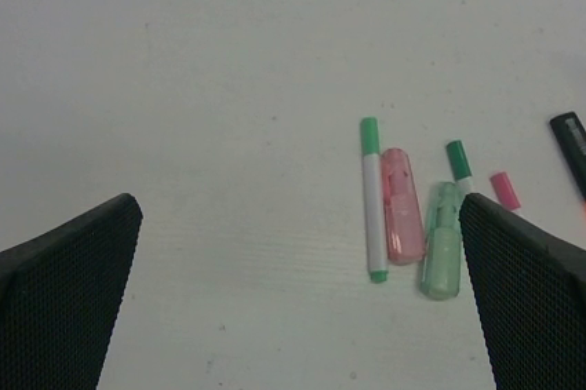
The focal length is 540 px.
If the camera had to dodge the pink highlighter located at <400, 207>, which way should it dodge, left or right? Left.
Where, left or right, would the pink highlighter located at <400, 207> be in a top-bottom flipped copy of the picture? Right.
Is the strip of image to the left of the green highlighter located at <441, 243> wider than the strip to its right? Yes.
